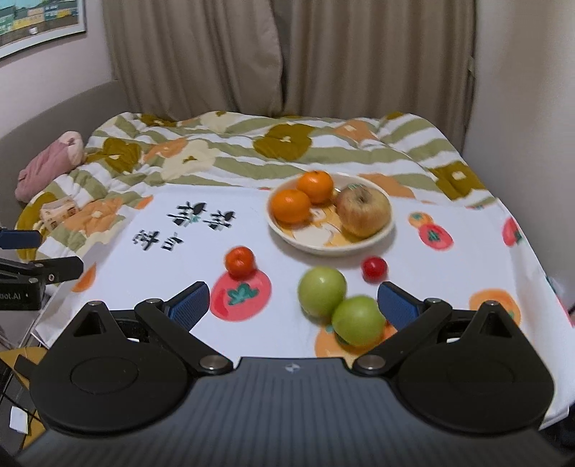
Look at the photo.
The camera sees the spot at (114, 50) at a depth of 1181 millimeters.
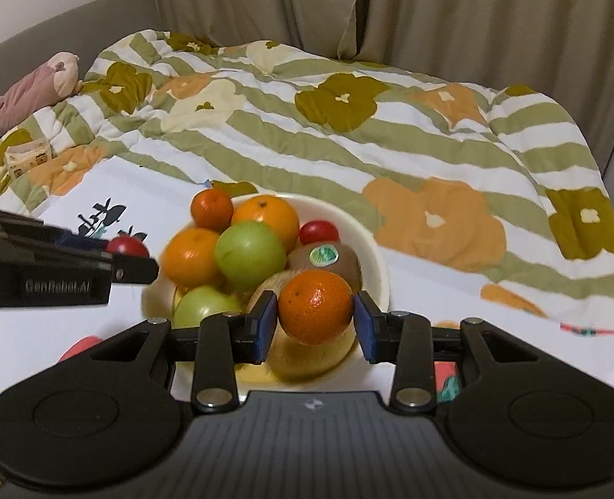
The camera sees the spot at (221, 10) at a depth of 1214 millimeters.
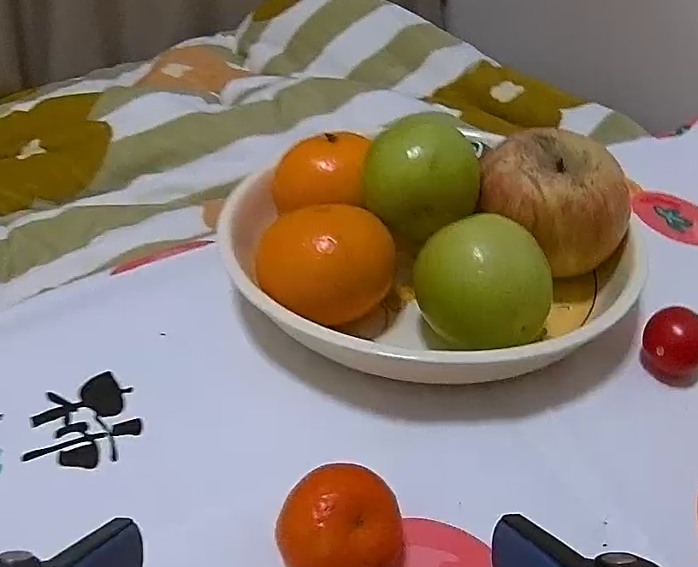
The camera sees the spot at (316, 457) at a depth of 226 millimeters.
